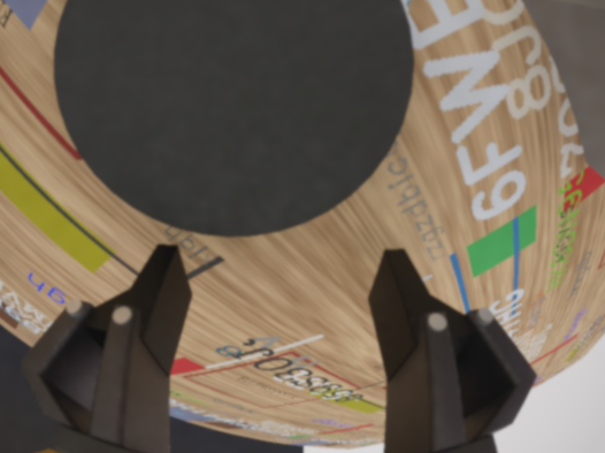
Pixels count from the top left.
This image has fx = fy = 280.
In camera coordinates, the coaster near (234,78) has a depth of 5.8 cm.
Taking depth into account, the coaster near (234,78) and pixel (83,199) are 7.1 cm apart.
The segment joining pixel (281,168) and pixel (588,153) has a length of 12.3 cm.
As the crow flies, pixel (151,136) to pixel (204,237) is 4.0 cm.
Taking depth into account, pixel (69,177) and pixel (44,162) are 1.3 cm apart.
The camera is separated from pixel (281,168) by 7.4 cm.
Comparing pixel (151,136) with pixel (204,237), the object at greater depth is pixel (204,237).
